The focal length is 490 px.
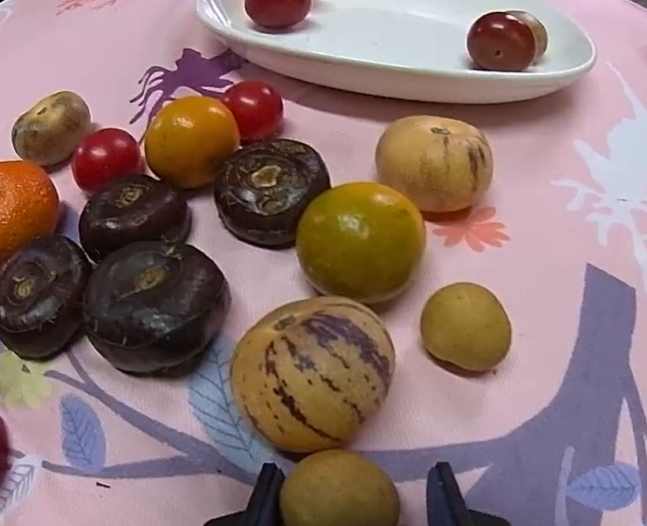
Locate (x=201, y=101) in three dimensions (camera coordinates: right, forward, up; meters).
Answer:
(-0.047, 0.179, 0.065)

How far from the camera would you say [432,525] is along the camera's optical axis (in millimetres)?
101

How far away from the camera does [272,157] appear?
174 millimetres

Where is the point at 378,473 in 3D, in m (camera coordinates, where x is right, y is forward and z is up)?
(0.012, 0.104, -0.048)

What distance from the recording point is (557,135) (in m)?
0.23

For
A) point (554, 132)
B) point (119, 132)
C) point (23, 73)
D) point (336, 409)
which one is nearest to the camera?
point (336, 409)

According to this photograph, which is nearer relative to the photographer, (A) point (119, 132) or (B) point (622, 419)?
(B) point (622, 419)

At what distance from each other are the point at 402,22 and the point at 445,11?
0.05 m

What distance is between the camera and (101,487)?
11.5cm

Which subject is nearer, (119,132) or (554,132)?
(119,132)

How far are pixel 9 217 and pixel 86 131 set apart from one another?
3.13 inches

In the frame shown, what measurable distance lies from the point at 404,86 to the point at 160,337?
15.3cm

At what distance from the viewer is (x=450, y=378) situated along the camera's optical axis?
141 millimetres

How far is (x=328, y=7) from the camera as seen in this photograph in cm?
32.5

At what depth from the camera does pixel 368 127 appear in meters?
0.22

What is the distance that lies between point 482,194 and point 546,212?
0.115 ft

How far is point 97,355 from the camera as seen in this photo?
143mm
